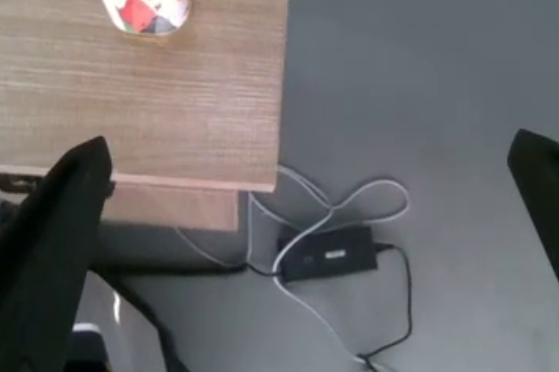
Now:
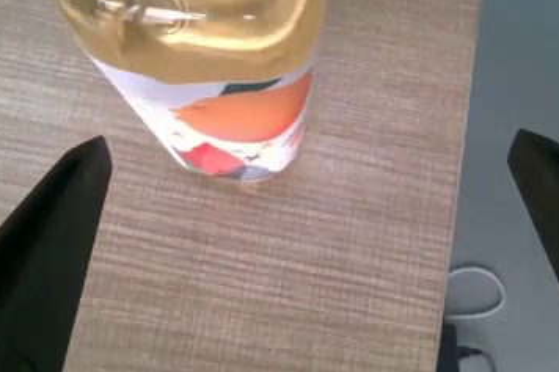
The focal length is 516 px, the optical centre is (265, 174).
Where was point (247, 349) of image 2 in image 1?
[171, 131]
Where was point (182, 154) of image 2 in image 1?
[120, 12]
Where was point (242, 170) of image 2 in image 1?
[154, 21]
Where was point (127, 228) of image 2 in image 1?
[93, 72]
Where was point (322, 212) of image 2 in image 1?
[207, 53]
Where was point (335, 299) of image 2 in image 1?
[219, 99]
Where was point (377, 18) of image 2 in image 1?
out of view
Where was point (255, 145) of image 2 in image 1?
out of view
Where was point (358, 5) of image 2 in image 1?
out of view
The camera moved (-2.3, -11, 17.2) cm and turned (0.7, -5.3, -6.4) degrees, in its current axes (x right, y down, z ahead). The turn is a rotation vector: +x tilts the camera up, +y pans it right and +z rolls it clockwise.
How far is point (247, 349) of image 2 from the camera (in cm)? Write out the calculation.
In image 1: (171, 131)
Lens distortion: small
Corrected for the turn = (171, 131) rotated by (-0.7, 5.3, 6.4) degrees = (225, 130)
Parallax in y = 130 − 349 = -219 px
Pixels from centre = 130 − 174 = -44 px
Depth = (focal length × move down − pixels from centre × move ahead) / parallax = (516 × (-11) − (-44) × 17.2) / (-219) = (-5676 − (-756.8)) / (-219) = -4919.2 / (-219) = 22.5 cm
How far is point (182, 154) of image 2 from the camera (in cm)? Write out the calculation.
In image 1: (120, 12)
Lens distortion: small
Corrected for the turn = (120, 12) rotated by (-0.7, 5.3, 6.4) degrees = (189, 10)
Parallax in y = 10 − 154 = -144 px
Pixels from centre = 10 − 174 = -164 px
Depth = (focal length × move down − pixels from centre × move ahead) / parallax = (516 × (-11) − (-164) × 17.2) / (-144) = (-5676 − (-2820.8)) / (-144) = -2855.2 / (-144) = 19.8 cm
